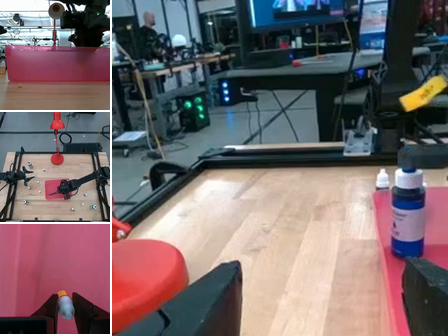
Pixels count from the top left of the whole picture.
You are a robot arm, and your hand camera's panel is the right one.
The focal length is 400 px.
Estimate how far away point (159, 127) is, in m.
3.50
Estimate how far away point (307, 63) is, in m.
1.39
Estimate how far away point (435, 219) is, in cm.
45.0
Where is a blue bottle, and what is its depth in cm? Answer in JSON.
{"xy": [409, 212], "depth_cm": 41.4}
